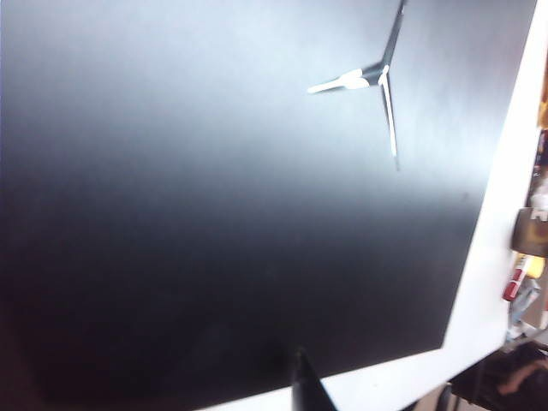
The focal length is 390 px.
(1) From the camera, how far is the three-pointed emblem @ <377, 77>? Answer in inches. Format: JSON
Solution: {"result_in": 4.7}
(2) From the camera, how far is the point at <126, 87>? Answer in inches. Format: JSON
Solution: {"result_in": 2.4}
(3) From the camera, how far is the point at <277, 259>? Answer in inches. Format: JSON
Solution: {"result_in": 3.9}
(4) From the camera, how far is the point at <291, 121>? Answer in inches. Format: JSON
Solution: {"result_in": 3.6}
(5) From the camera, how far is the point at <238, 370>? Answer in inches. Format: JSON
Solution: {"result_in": 3.7}
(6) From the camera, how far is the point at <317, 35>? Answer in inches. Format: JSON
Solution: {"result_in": 3.7}
